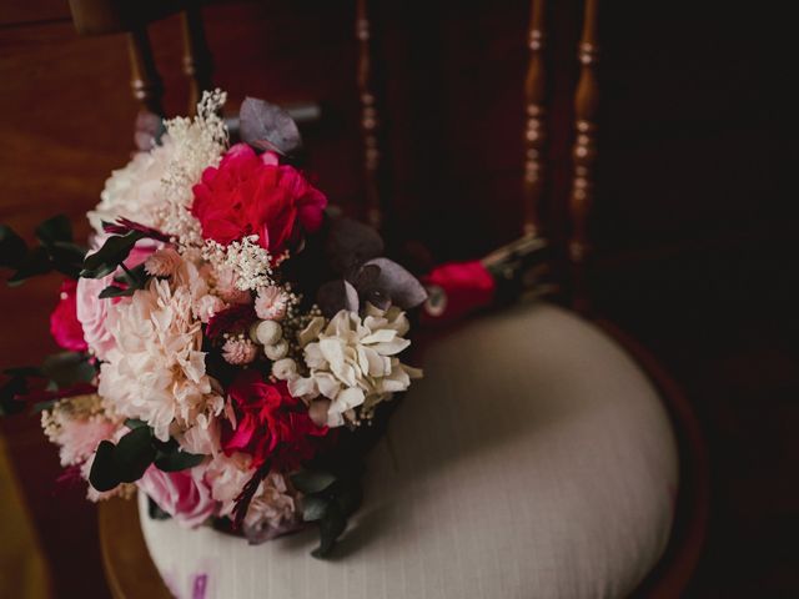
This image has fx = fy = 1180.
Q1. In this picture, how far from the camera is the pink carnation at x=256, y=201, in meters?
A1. About 0.66 m.

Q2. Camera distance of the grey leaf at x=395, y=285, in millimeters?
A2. The camera is 691 mm from the grey leaf at x=395, y=285.

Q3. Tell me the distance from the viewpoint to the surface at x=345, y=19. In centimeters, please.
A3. Looks like 99 cm.

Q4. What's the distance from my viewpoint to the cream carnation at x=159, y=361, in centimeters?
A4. Looks like 64 cm.

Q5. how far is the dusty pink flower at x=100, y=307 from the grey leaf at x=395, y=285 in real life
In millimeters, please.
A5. About 169 mm apart.

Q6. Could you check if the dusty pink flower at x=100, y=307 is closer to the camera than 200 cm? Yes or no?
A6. yes

